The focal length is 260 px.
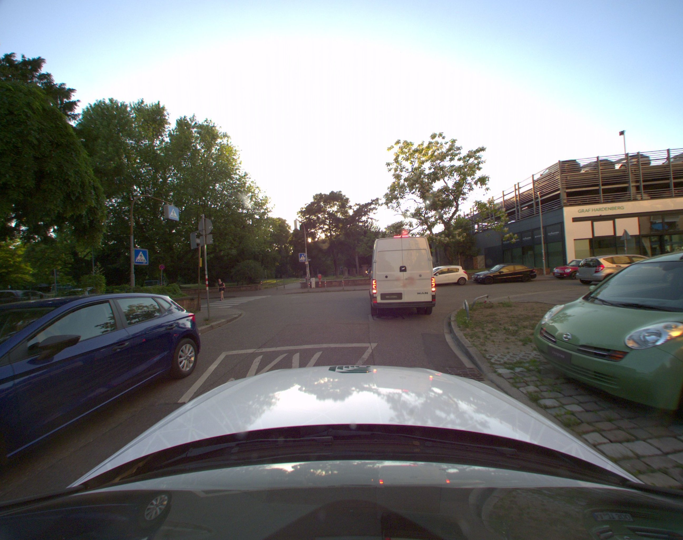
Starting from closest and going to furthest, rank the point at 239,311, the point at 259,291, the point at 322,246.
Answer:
the point at 239,311, the point at 259,291, the point at 322,246

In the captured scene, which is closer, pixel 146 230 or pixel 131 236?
pixel 131 236

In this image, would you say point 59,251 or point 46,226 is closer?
point 46,226

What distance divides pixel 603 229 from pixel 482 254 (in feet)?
48.6

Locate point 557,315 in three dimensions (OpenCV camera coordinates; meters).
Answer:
(2.89, 0.63, 3.50)

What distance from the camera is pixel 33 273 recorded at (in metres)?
30.9

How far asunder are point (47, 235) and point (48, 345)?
43.7ft

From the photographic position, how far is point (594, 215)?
850 inches

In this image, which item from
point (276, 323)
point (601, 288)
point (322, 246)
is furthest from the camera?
point (322, 246)

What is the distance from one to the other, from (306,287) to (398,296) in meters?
18.0

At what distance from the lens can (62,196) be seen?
5438mm

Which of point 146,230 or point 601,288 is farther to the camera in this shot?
point 146,230

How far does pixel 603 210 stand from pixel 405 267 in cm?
2451

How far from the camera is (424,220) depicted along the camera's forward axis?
21.2 meters

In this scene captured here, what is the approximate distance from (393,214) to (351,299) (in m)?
11.9

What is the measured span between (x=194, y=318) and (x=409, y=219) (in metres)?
20.0

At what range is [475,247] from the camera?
1237 inches

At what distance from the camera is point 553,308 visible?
370cm

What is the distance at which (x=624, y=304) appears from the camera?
9.92 feet

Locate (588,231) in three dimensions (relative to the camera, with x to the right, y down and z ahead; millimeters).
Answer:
(20525, -3054, 21633)

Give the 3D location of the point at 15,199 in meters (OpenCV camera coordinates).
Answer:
(-6.48, -1.33, 5.01)

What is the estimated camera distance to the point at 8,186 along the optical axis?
4841 millimetres

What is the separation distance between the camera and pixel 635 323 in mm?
2631
